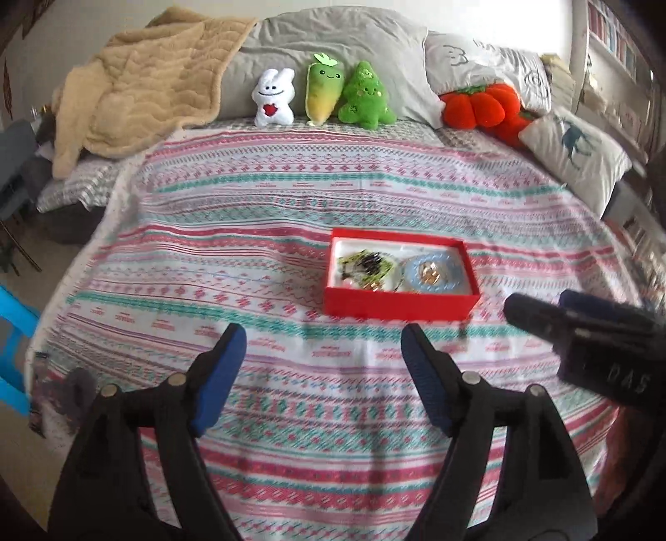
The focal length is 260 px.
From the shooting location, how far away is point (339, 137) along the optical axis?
1.682 feet

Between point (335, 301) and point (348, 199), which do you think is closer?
point (335, 301)

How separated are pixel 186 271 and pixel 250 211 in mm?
142

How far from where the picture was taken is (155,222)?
38.3 centimetres

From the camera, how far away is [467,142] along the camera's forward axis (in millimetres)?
630

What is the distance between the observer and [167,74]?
582 millimetres

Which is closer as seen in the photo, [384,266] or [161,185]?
[384,266]

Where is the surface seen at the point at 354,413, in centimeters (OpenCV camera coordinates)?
(3.2, 15.0, 22.0)

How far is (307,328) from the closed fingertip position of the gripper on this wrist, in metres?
0.159

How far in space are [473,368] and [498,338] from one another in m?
0.060

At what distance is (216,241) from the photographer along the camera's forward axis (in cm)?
35.5

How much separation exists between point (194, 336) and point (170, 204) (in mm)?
295

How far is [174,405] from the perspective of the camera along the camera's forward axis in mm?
61

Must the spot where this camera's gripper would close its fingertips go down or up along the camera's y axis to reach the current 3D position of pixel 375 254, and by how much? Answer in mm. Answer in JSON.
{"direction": "up", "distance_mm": 44}

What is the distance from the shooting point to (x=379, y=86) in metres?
0.573

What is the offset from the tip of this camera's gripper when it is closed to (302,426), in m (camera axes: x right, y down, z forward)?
(-0.018, 0.118, 0.071)

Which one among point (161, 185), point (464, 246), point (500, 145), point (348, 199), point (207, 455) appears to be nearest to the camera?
point (207, 455)

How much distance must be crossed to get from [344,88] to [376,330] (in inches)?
25.34

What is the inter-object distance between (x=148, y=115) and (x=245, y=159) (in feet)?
1.647

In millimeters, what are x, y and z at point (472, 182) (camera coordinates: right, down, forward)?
(315, -166, 452)

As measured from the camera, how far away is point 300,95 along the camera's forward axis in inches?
24.17

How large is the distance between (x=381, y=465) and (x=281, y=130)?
624mm

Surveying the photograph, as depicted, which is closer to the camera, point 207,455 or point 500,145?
point 207,455

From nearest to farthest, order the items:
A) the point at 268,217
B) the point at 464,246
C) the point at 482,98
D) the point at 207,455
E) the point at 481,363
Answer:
the point at 207,455 → the point at 481,363 → the point at 464,246 → the point at 268,217 → the point at 482,98

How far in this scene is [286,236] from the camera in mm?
361

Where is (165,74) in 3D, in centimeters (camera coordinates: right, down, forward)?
(-54.3, -64.7, 57.9)

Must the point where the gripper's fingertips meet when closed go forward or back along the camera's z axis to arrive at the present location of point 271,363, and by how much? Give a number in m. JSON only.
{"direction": "forward", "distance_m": 0.115}
